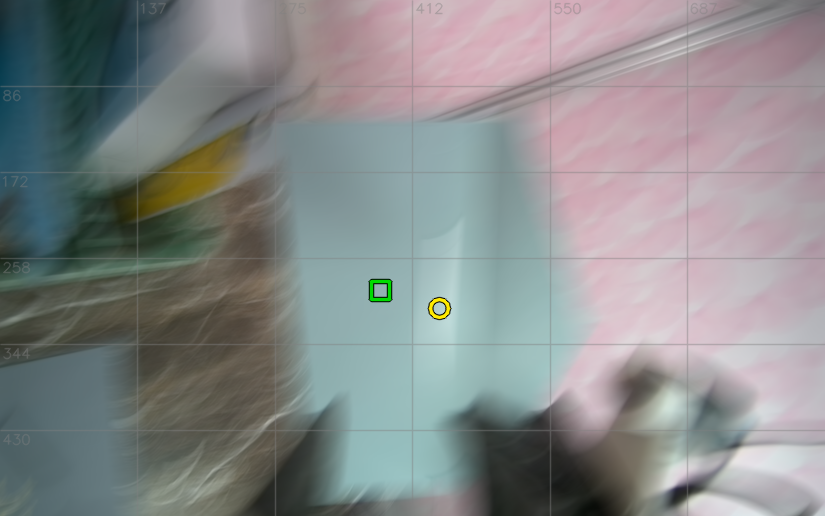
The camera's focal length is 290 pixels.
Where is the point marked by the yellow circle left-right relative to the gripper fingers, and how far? Right 2.0 centimeters
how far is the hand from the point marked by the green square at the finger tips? 7.1 centimeters
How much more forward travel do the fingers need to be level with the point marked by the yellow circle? 6.8 centimeters
